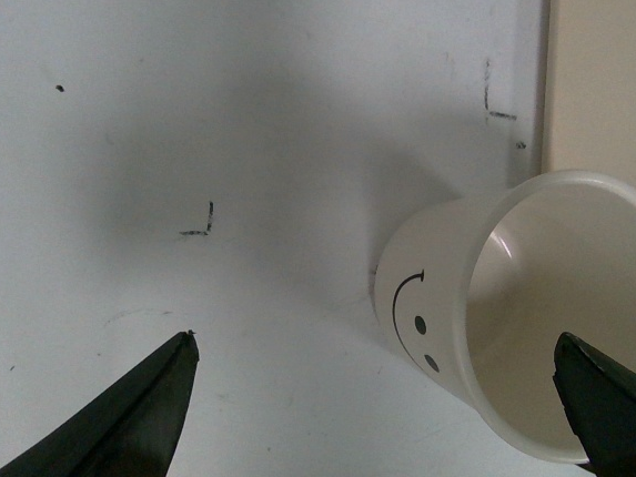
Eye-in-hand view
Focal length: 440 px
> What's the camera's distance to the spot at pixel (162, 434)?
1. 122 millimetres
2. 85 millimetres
2
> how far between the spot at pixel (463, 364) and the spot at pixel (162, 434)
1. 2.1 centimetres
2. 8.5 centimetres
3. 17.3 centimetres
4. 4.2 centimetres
2
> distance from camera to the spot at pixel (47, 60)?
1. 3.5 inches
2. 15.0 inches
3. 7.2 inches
3
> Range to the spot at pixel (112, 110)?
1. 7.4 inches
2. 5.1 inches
1
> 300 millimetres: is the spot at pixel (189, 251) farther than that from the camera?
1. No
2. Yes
1
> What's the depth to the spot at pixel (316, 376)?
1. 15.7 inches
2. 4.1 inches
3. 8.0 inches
3
